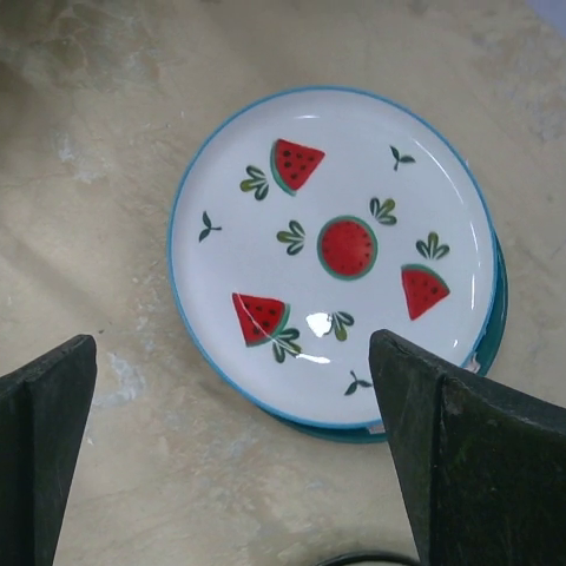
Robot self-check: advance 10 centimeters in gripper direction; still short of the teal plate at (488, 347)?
No
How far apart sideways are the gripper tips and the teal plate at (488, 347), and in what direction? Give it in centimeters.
Right: 16.1 centimeters
